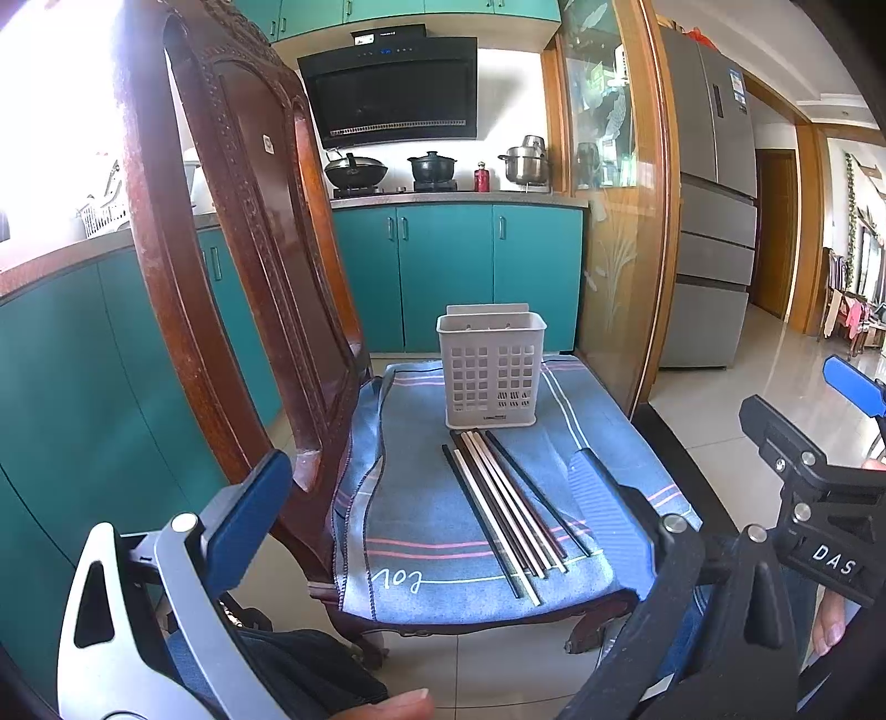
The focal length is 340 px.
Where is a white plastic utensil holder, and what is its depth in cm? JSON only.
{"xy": [492, 371], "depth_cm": 43.9}
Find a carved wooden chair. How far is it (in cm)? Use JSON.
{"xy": [242, 264], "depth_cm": 24.9}
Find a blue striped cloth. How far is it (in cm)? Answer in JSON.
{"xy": [421, 515], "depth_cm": 33.5}
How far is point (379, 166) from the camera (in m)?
1.43
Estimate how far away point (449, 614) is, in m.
0.23
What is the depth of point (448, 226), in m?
1.35
